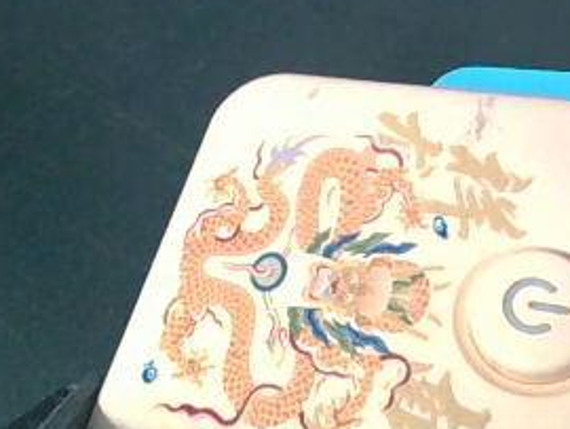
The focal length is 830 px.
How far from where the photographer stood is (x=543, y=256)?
0.257ft

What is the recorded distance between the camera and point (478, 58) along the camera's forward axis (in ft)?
0.695

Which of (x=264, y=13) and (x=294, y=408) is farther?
(x=264, y=13)

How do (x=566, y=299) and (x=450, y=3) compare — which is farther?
(x=450, y=3)

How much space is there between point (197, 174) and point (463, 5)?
150 mm

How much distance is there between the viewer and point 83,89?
9.79 inches

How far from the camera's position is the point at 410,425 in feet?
0.249

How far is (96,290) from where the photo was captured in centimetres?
21.0

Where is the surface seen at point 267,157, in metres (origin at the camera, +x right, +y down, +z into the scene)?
(-0.002, -0.006, 0.094)

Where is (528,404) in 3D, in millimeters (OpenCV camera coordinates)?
(22, 17, 74)

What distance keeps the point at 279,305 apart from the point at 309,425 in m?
0.012

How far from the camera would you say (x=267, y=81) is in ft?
0.327

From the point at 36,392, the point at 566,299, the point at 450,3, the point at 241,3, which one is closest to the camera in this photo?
the point at 566,299

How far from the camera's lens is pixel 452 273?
0.081 metres

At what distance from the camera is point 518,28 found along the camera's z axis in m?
0.213

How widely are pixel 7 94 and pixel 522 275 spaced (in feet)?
0.700

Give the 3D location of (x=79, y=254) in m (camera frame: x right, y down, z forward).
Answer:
(-0.051, 0.010, 0.217)

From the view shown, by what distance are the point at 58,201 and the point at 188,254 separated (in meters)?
0.147

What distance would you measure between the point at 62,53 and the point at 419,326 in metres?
0.207

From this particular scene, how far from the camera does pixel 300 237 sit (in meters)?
0.088

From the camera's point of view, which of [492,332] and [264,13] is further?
[264,13]

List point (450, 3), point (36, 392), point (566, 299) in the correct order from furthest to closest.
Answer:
point (450, 3)
point (36, 392)
point (566, 299)

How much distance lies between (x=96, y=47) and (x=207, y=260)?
0.601ft
